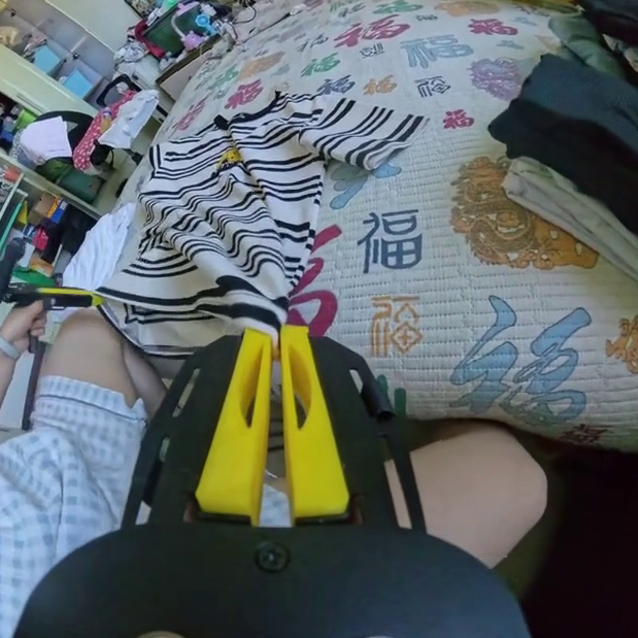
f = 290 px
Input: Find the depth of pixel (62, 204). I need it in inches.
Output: 67.8 inches
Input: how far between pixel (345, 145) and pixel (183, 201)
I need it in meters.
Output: 0.409 meters
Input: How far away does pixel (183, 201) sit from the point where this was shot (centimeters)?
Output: 60.6 centimeters
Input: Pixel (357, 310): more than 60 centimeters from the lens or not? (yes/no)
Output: no
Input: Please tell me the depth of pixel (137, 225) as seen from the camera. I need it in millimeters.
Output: 724 millimeters
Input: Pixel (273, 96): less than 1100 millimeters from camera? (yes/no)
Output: yes
